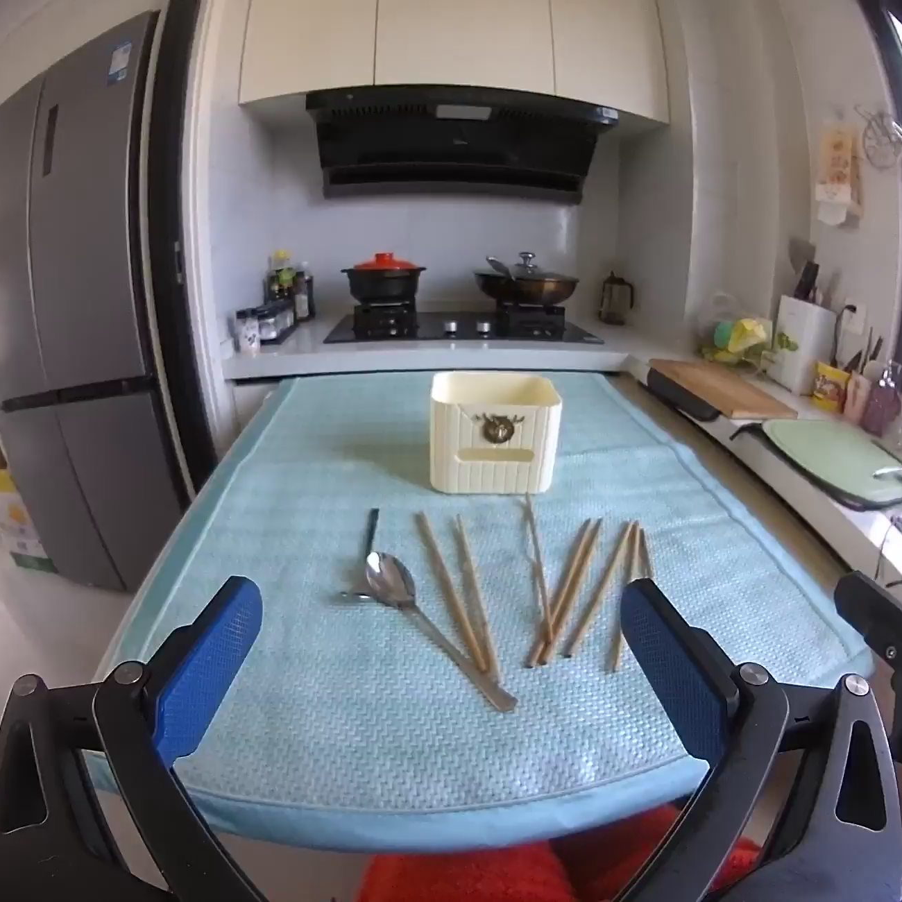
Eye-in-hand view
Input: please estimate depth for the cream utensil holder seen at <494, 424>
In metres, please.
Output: 0.506 metres
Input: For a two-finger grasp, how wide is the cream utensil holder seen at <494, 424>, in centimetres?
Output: 15.8 centimetres
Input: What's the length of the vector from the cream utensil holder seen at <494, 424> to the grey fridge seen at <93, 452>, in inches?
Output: 46.5 inches
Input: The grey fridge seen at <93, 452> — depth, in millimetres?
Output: 967 millimetres
